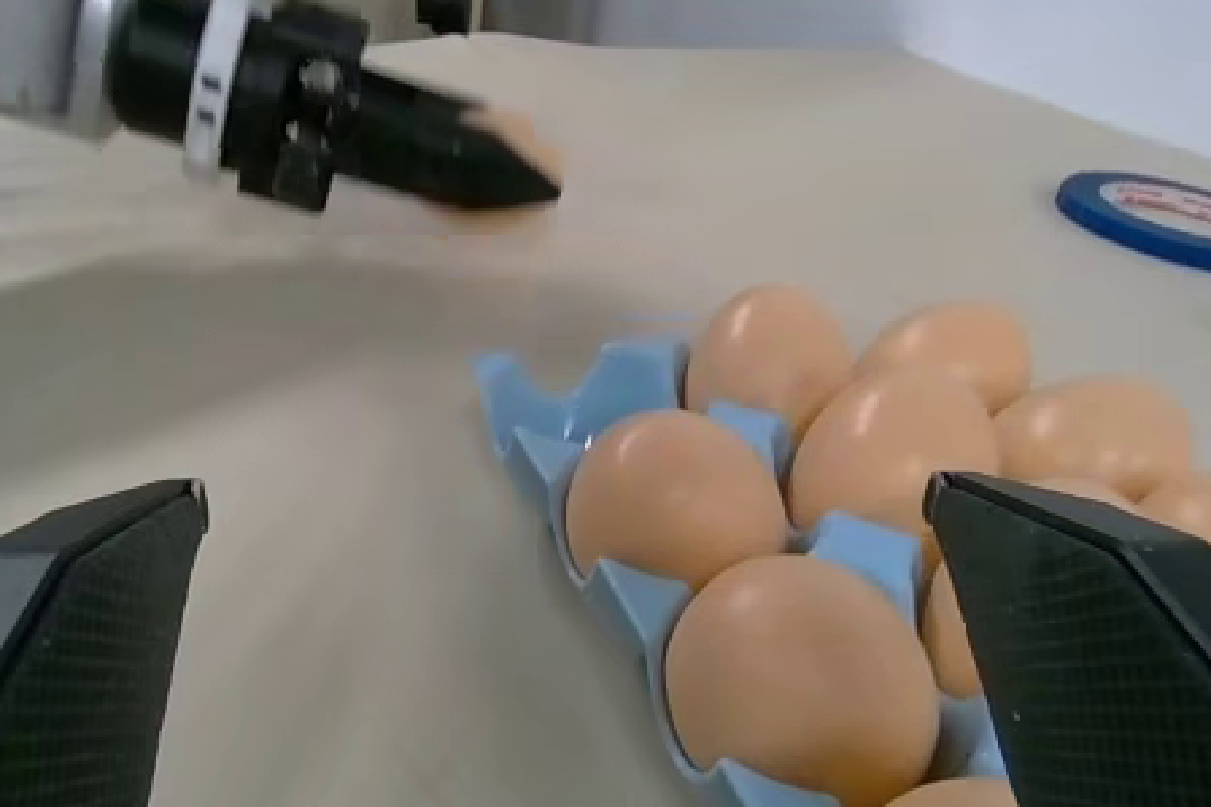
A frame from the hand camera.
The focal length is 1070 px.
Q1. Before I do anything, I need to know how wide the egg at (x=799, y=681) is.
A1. about 4.3 cm

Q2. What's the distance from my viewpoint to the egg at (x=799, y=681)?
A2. about 16.3 cm

